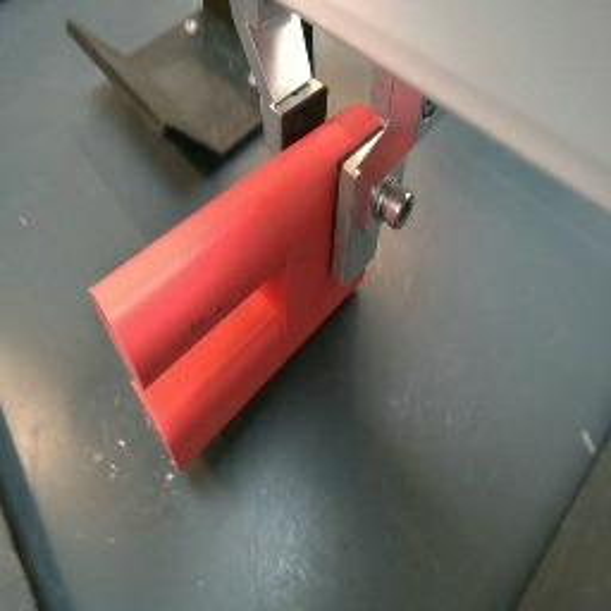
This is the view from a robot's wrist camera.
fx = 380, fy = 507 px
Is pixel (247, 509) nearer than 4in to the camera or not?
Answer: Nope
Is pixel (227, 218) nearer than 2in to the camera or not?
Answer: Nope
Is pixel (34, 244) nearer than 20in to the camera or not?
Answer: Yep
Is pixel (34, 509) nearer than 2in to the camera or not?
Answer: Nope
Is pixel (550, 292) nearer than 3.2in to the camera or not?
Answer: Nope
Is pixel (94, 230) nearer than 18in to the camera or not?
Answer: Yep
